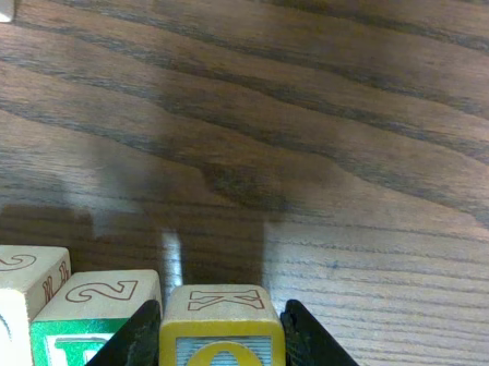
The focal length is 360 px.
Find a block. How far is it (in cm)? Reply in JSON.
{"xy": [222, 332], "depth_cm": 7.8}
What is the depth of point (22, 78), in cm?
10.7
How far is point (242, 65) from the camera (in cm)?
10.7
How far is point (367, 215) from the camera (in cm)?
11.8
